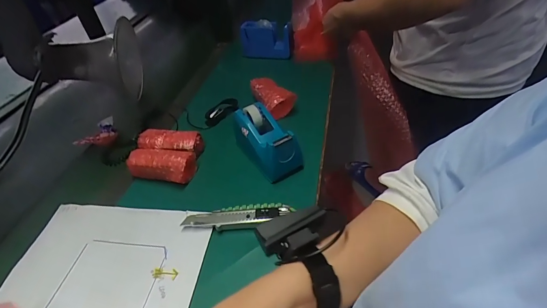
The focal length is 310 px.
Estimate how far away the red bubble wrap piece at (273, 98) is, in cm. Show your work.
Edges: (253, 78), (288, 114)
Real span ≈ 10.1 cm
Span in pixels = √((288 − 253)² + (114 − 78)²) = 50 px
Distance from the camera = focal length × real span / span in pixels = 310 × 10.1 / 50 = 62.6 cm
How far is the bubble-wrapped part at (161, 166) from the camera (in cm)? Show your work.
Edges: (126, 161), (196, 169)
Real span ≈ 11.7 cm
Span in pixels = √((196 − 126)² + (169 − 161)²) = 70 px
Distance from the camera = focal length × real span / span in pixels = 310 × 11.7 / 70 = 51.8 cm
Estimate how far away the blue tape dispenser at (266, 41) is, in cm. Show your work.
Edges: (240, 39), (292, 39)
Real span ≈ 13.8 cm
Span in pixels = 292 − 240 = 52 px
Distance from the camera = focal length × real span / span in pixels = 310 × 13.8 / 52 = 82.3 cm
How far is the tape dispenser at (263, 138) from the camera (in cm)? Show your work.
Edges: (237, 109), (295, 173)
Real span ≈ 13.9 cm
Span in pixels = √((295 − 237)² + (173 − 109)²) = 86 px
Distance from the camera = focal length × real span / span in pixels = 310 × 13.9 / 86 = 50.1 cm
